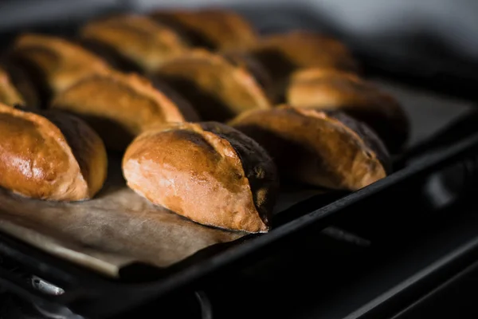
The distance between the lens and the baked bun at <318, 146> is 0.578 meters.
